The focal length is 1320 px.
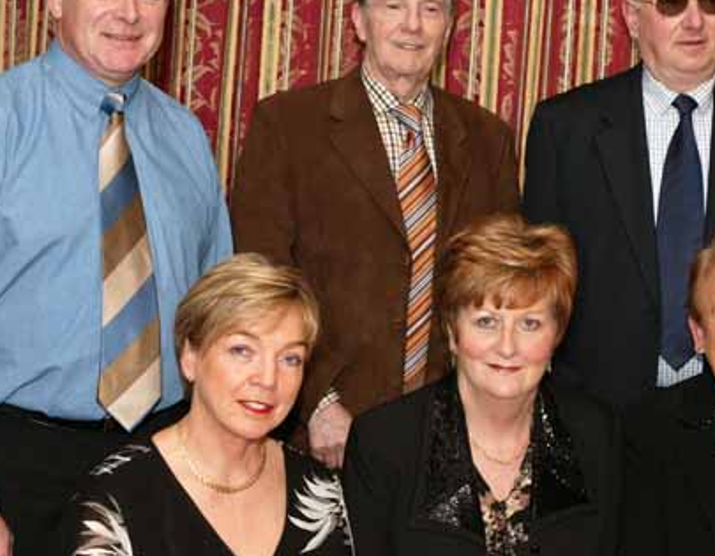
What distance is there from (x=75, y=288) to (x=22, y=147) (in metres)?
0.29

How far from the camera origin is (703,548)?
2.36 metres

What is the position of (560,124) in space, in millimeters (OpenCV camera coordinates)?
(464, -351, 3015)

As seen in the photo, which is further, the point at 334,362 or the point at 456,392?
the point at 334,362

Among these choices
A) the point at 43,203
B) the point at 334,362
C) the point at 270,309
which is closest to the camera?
the point at 270,309

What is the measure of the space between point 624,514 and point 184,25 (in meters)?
2.19

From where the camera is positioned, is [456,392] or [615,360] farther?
[615,360]

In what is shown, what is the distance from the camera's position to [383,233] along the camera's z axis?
117 inches

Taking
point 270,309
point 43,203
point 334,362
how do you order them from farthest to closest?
point 334,362 > point 43,203 > point 270,309

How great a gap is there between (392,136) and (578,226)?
472mm

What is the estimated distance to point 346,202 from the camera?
9.81ft

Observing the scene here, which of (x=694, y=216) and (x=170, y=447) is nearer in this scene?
(x=170, y=447)

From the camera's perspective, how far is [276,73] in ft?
12.6

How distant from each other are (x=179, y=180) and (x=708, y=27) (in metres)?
1.20

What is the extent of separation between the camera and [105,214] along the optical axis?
261 centimetres

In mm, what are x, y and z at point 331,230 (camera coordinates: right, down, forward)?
(-60, -108, 3006)

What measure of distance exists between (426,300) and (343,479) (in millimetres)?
673

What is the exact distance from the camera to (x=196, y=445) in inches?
84.3

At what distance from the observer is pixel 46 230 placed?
2543 mm

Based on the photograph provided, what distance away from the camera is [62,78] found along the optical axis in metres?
2.68

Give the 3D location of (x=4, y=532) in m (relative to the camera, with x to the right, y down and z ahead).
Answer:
(-0.67, 0.48, 2.51)

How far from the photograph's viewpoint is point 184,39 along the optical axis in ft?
13.0

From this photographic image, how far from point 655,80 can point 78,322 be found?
4.55 ft
